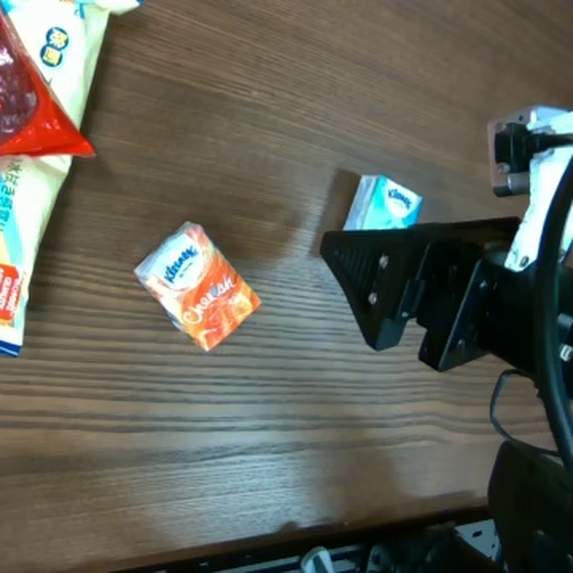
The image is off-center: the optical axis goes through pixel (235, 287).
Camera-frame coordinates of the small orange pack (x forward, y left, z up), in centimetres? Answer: 33.0, 2.6, 0.8
